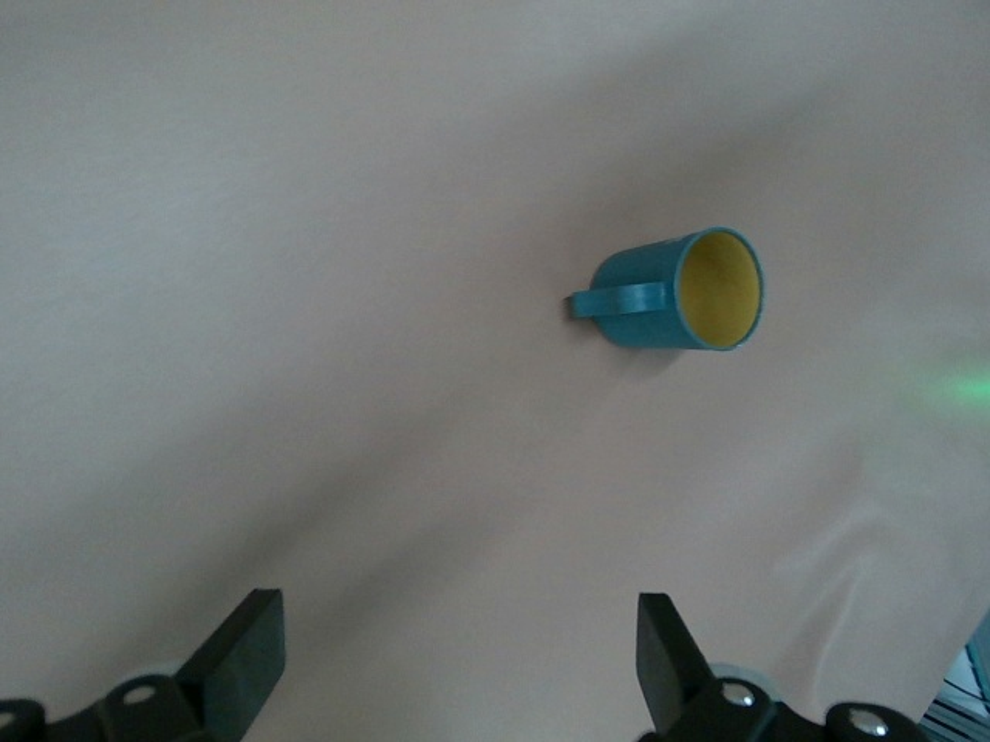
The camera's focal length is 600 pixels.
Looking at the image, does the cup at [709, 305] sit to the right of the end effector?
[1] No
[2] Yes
2
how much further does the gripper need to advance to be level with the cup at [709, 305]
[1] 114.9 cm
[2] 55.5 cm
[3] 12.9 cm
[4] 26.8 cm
4
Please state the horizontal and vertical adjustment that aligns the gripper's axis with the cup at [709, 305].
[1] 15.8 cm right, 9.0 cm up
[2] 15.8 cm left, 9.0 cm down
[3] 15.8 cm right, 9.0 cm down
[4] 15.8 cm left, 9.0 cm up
1
